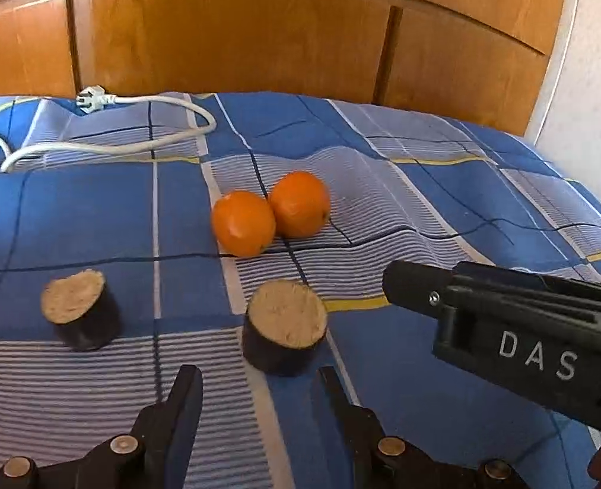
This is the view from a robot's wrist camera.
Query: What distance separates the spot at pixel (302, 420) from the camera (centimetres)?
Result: Estimated at 13.4 centimetres.
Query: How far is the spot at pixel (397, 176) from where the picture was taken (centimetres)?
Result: Close to 31.0 centimetres.
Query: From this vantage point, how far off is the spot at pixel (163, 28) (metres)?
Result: It's roughly 0.337 metres from the lens.
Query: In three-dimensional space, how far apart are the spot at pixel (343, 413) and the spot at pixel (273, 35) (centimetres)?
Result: About 42.2 centimetres, straight-line.
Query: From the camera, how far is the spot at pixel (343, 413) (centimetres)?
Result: The camera is 9.0 centimetres from the spot at pixel (343, 413).
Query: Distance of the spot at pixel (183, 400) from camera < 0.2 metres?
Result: yes
